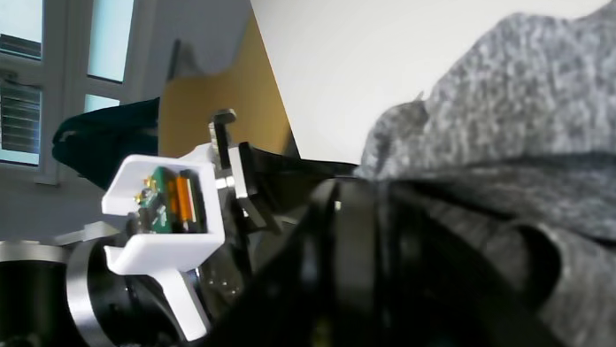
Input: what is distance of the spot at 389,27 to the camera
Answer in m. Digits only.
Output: 0.388
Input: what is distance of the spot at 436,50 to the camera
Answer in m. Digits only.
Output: 0.327
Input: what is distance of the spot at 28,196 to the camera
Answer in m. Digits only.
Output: 2.512
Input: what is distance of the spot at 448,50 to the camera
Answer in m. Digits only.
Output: 0.316
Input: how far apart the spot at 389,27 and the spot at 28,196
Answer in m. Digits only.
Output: 2.542
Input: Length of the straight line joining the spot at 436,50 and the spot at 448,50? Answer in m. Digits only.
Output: 0.012
